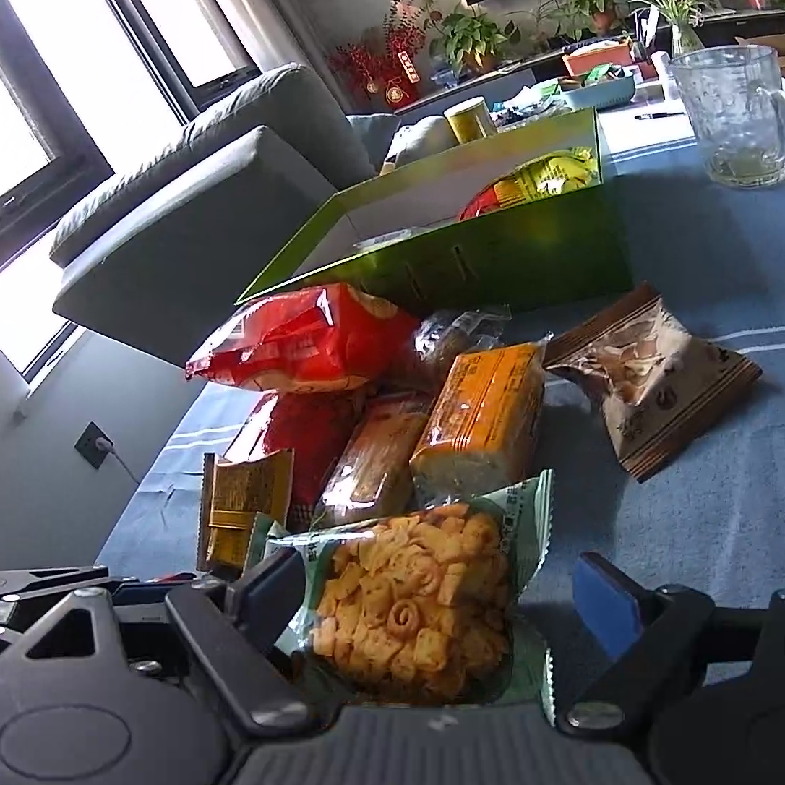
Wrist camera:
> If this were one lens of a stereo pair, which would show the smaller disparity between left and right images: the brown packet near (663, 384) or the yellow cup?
the yellow cup
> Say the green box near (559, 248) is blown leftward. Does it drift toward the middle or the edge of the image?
the middle
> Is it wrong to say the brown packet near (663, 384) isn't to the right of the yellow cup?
yes
